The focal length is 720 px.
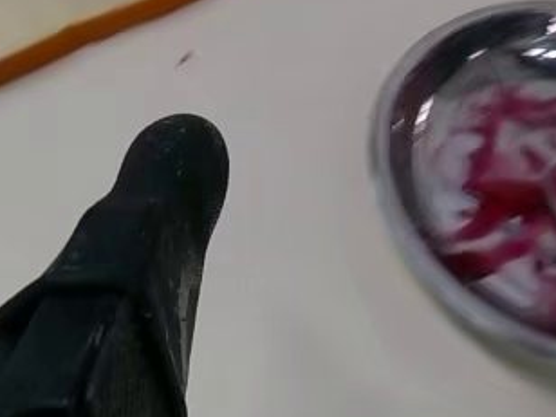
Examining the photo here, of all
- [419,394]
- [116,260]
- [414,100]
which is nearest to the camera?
[116,260]

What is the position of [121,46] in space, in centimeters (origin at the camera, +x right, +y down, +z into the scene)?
(-6.1, -6.4, 27.9)

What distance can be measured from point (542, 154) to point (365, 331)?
0.286 feet

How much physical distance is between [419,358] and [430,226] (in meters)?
0.041

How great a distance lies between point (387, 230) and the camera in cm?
23.2

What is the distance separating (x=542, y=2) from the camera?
0.838ft

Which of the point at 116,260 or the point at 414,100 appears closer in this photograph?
the point at 116,260

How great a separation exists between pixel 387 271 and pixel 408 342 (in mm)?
23

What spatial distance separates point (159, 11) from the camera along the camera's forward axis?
285mm

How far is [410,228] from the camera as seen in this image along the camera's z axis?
0.223 m

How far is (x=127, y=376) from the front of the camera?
6.9 cm

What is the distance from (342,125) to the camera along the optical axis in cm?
25.4

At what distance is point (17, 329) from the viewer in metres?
0.070

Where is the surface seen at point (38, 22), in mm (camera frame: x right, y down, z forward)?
(-91, -71, 273)

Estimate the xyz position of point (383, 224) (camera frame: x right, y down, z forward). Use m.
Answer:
(0.035, 0.005, 0.234)

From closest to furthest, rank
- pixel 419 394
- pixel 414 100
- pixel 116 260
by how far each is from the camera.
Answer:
pixel 116 260, pixel 419 394, pixel 414 100

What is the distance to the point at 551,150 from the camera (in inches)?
9.40

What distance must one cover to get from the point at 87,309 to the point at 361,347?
15.6 centimetres

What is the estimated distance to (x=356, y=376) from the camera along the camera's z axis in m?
0.210

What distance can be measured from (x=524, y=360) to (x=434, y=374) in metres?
0.027

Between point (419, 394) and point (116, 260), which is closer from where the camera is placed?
point (116, 260)

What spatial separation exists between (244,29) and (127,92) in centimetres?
5.3
